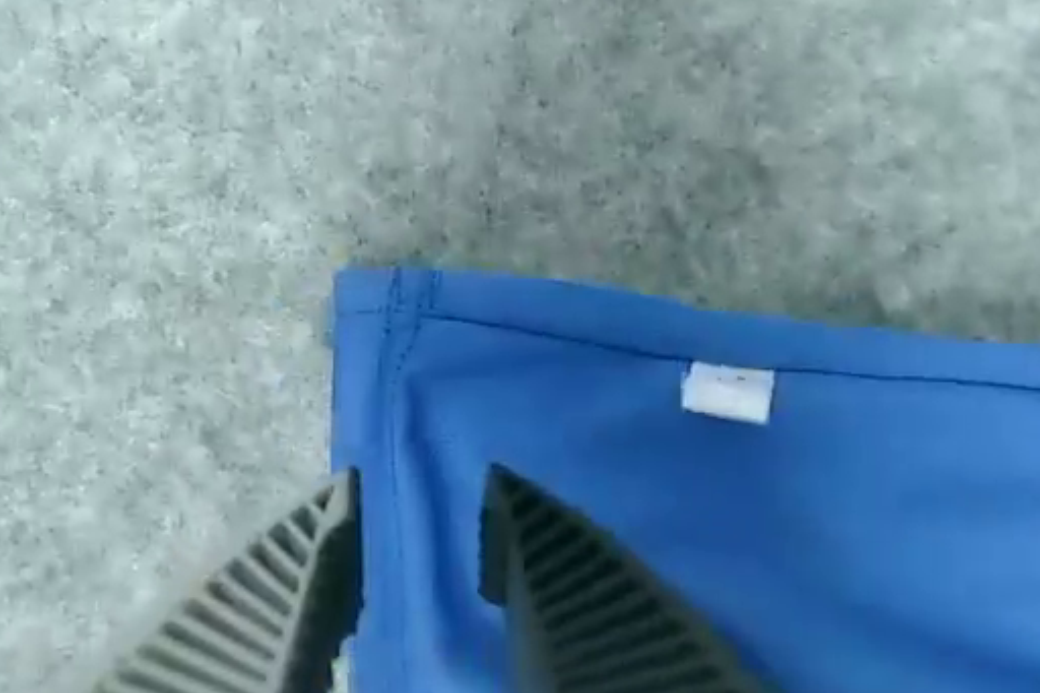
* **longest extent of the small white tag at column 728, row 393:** 15mm
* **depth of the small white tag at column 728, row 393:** 155mm
